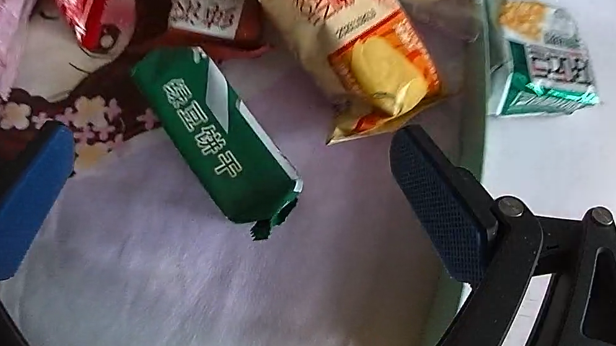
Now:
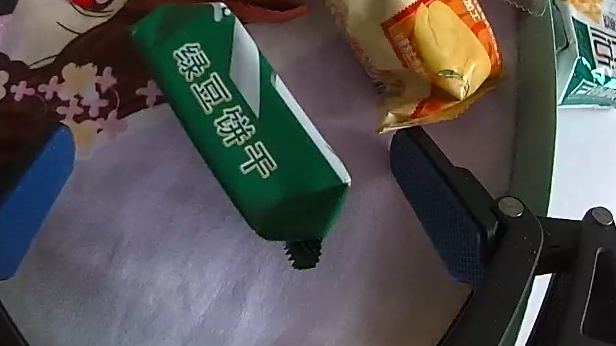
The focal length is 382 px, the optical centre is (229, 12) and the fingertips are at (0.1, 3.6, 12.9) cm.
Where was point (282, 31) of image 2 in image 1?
[256, 64]
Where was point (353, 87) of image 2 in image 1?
[311, 107]
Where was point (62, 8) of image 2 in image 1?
[72, 51]
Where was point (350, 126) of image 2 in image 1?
[305, 138]
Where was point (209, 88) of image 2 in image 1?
[191, 113]
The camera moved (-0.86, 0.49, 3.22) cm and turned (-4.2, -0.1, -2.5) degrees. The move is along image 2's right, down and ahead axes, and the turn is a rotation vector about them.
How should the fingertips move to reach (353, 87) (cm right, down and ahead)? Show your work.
Same point in image 1: (311, 107)
Lens distortion: small
With the camera's turn undone = (311, 107) rotated by (4.2, 0.1, 2.5) degrees = (307, 81)
Disparity in x = 307 - 353 = -46 px
Pixels from centre = 307 - 229 = 78 px
Depth = (focal length * move right - pixels from centre * move ahead) / disparity = (382 * (-0.86) - 78 * 3.22) / (-46) = (-328.52 - 251.16) / (-46) = -579.68 / (-46) = 12.6 cm
Right of the camera: about 4.3 cm
Down from the camera: about 2.6 cm
From the fingertips = (right, down, depth) - fingertips = (4.3, 2.6, 12.6) - (0.1, 3.6, 12.9) = (4.2, -1.0, -0.3) cm
Between the fingers? maybe
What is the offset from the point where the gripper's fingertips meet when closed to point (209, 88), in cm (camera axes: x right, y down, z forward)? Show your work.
Same point in image 1: (191, 113)
Lens distortion: too large to triangulate
Depth by eye: about 9.2 cm
Right of the camera = (x - centre x) * depth / focal length = (209 - 229) * 9.2 / 382 = -0.5 cm
Down from the camera = (y - centre y) * depth / focal length = (88 - 12) * 9.2 / 382 = 1.8 cm
From the fingertips = (right, down, depth) - fingertips = (-0.5, 1.8, 9.2) - (0.1, 3.6, 12.9) = (-0.6, -1.8, -3.7) cm
Between the fingers? no
